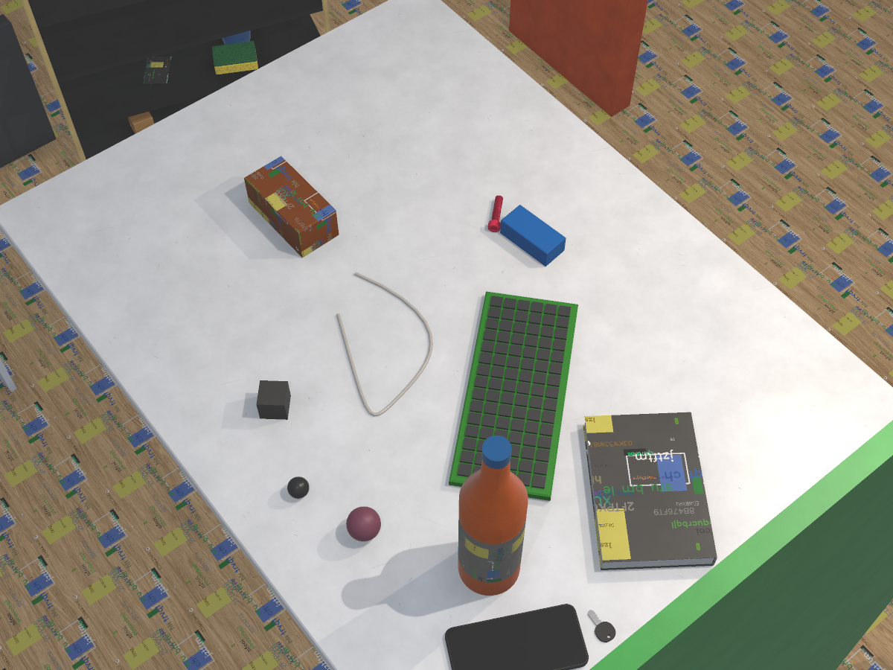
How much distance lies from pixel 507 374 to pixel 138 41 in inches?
54.75

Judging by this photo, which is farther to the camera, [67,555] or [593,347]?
[67,555]

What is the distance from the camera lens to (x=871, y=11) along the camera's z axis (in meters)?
3.303

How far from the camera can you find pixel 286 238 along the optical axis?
176.3 centimetres

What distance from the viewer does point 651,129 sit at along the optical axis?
10.055 ft

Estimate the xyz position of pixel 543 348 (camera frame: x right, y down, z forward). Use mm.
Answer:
(132, 19, 1652)

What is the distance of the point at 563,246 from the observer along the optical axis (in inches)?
68.92

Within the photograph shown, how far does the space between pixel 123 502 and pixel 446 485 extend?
1.158 m

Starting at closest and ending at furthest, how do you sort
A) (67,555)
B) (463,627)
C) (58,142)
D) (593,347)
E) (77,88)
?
(463,627)
(593,347)
(67,555)
(77,88)
(58,142)

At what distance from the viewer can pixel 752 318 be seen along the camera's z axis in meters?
1.696

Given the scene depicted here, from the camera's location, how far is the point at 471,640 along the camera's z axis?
1.431 m

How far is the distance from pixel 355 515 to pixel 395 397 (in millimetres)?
197

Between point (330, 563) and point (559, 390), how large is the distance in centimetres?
37.9

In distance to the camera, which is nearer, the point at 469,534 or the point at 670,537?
the point at 469,534

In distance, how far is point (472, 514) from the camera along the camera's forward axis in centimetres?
131.6

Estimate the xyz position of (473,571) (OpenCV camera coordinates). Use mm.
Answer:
(32, 276, 1424)

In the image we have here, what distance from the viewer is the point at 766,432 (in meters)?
1.595
